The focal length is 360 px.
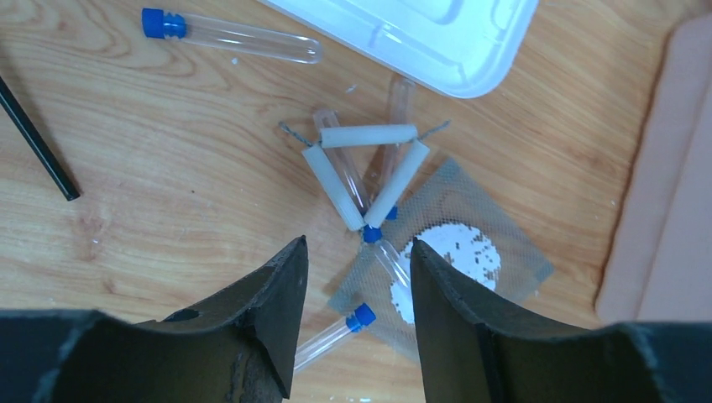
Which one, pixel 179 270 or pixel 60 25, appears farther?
pixel 179 270

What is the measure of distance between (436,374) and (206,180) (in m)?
0.157

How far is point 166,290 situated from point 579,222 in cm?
29.9

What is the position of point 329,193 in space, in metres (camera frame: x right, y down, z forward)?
(-0.018, -0.006, 0.203)

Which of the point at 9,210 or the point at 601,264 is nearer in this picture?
the point at 9,210

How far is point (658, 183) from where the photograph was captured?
26.2 cm

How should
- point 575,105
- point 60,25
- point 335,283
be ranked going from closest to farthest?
point 60,25, point 335,283, point 575,105

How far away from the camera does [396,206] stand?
8.97 inches

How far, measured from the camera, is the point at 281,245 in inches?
8.65

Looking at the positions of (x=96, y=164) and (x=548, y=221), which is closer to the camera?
(x=96, y=164)

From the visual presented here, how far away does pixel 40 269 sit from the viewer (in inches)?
7.27

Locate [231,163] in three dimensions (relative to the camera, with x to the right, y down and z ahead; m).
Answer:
(-0.072, -0.023, 0.200)

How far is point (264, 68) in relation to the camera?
193 millimetres

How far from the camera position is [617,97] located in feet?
0.883

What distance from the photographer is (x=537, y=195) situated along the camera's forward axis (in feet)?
0.881

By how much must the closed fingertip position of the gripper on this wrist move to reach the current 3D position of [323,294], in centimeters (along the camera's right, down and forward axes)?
(-2.4, 4.1, 8.7)

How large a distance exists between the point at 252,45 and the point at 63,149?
10.5cm

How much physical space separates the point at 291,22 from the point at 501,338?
7.37 inches

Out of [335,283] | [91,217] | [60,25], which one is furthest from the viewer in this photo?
[335,283]

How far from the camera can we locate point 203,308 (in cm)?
8.0

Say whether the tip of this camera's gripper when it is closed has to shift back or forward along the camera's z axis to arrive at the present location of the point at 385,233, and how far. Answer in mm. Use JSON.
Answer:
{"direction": "forward", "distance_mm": 88}

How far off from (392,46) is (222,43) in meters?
0.089

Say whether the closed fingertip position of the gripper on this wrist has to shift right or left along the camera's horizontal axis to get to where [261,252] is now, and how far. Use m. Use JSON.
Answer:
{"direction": "left", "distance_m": 0.059}

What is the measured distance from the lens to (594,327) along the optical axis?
0.324 m

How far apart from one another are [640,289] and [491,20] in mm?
225

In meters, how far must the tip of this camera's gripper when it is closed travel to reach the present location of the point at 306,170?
0.080

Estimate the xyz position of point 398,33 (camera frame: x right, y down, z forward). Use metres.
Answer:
(0.020, -0.095, 0.199)
